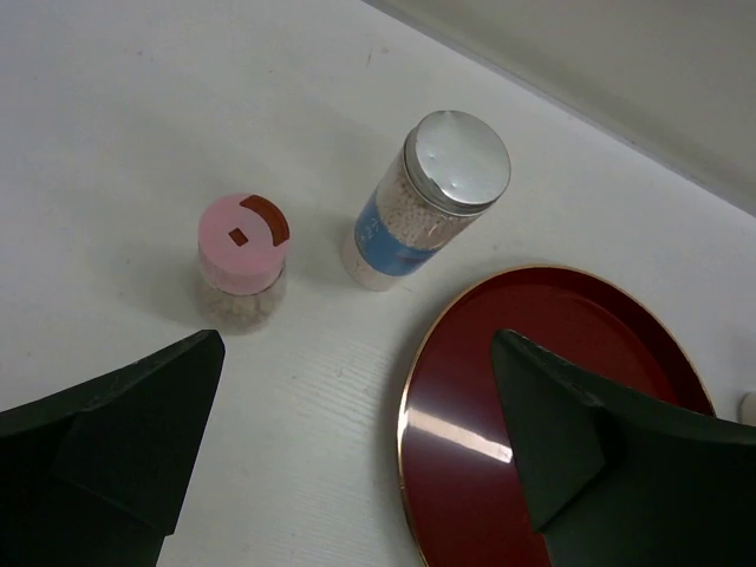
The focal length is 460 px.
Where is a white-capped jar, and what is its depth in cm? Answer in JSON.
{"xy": [447, 174], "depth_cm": 23.4}
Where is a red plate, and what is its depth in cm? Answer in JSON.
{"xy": [461, 483], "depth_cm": 33.9}
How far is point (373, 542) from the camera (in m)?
0.311
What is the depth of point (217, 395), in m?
0.310
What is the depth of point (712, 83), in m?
0.453
